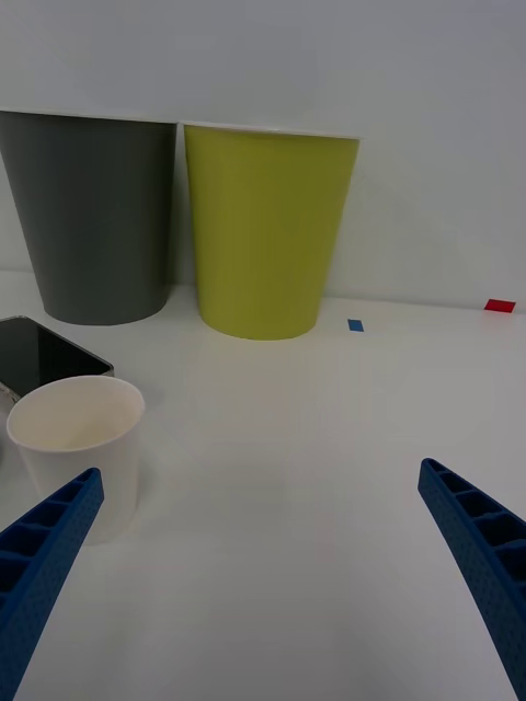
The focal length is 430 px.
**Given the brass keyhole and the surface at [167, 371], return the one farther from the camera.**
I can't spot any brass keyhole.

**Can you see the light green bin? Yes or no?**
yes

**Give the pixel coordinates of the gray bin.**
[93, 217]

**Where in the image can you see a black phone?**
[37, 354]

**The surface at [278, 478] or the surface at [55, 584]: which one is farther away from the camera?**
the surface at [278, 478]

